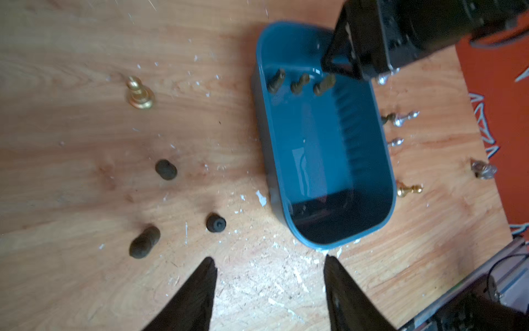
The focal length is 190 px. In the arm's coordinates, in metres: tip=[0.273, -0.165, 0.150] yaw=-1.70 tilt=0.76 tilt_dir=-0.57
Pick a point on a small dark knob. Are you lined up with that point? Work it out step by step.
Small dark knob: pixel (140, 248)
Going straight down, the gripper lands at: (225, 230)
Offset right in the image ≈ -0.072 m
Offset up in the image ≈ -0.001 m
Image right, in the arm's axes = (cos(yaw), sin(yaw)) = (cos(-1.70), sin(-1.70)) = (-0.129, -0.992)
Image up, in the arm's axes = (-sin(yaw), cos(yaw)) = (0.992, -0.129)
Move = offset right × image right + offset up × image up = -0.072 × (-0.129, -0.992) + (-0.001) × (0.992, -0.129) = (0.008, 0.072) m
New position = tip + move = (0.273, -0.165) + (0.008, 0.072) = (0.281, -0.093) m
Distance to move = √(0.008² + 0.072²) = 0.072 m
Lined up (within 0.02 m)? 0.072 ≥ 0.02, so no
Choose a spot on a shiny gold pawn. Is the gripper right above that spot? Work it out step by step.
Shiny gold pawn: pixel (140, 95)
Going straight down, the gripper lands at: (225, 230)
Offset right in the image ≈ -0.094 m
Offset up in the image ≈ 0.131 m
Image right, in the arm's axes = (cos(yaw), sin(yaw)) = (cos(-1.70), sin(-1.70)) = (-0.129, -0.992)
Image up, in the arm's axes = (-sin(yaw), cos(yaw)) = (0.992, -0.129)
Move = offset right × image right + offset up × image up = -0.094 × (-0.129, -0.992) + 0.131 × (0.992, -0.129) = (0.142, 0.076) m
New position = tip + move = (0.273, -0.165) + (0.142, 0.076) = (0.415, -0.089) m
Distance to move = √(0.142² + 0.076²) = 0.161 m
Lined up (within 0.02 m)? 0.161 ≥ 0.02, so no
